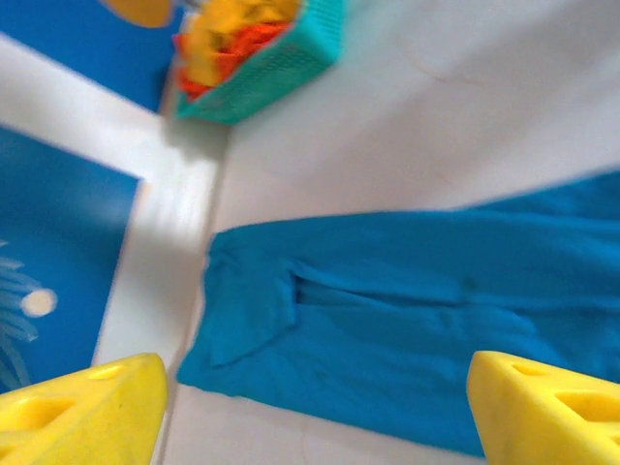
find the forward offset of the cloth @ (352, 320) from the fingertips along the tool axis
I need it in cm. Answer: 25.0
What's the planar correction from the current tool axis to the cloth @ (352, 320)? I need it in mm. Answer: 40 right, 183 down
